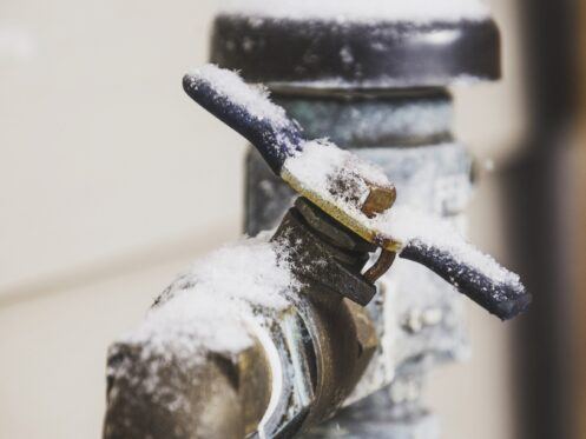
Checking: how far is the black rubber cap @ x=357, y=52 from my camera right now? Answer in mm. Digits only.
331
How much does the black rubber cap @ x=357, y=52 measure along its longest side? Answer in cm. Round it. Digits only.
7
